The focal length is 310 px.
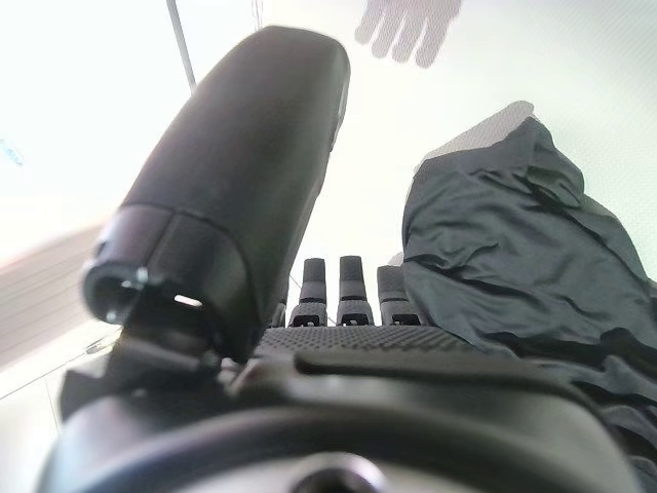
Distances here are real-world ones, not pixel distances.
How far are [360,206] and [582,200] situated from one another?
31.1 cm

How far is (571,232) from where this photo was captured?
0.28 meters

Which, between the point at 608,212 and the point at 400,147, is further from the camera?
the point at 400,147

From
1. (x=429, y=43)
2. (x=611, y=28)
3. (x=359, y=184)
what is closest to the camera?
(x=611, y=28)

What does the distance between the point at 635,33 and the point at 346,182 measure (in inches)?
14.56

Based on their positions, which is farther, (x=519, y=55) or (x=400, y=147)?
(x=400, y=147)

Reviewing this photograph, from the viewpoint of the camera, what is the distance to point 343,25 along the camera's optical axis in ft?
1.48

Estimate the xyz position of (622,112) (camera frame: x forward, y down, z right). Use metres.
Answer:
(0.257, -0.106, 0.263)

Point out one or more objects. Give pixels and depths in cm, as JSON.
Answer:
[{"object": "black cloth", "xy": [513, 258], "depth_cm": 33.5}]

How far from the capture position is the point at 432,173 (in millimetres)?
384

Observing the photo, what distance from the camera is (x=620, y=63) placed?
25.2cm

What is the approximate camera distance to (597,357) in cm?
30.0

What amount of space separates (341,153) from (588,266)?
366 millimetres

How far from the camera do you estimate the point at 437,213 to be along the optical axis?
15.96 inches

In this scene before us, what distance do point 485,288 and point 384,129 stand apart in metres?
0.25

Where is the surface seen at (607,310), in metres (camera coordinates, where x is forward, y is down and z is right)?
(0.284, 0.064, 0.275)

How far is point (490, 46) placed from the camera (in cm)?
32.4

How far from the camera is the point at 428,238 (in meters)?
0.43
